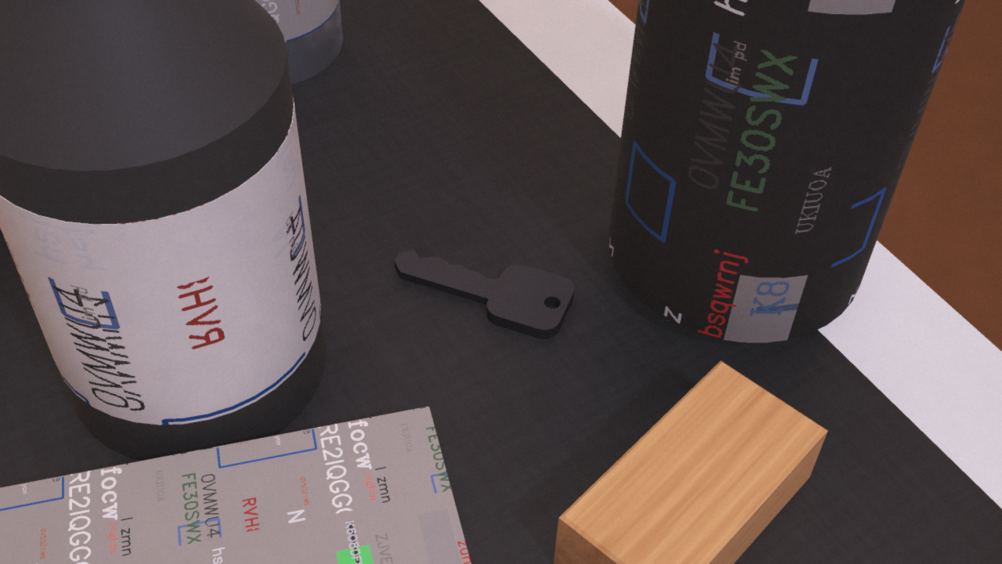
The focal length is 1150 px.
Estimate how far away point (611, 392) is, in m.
0.264
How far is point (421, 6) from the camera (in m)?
0.369
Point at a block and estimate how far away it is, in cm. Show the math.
Location: (695, 480)
Edges: (637, 441), (743, 551)
Size in the image = √((743 − 637)² + (551 − 441)²) = 153 px
Real size ≈ 3.0 cm
Distance = focal length × real size / size in the image = 1150 × 3.0 / 153 = 22.5 cm
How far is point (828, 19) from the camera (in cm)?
20.3
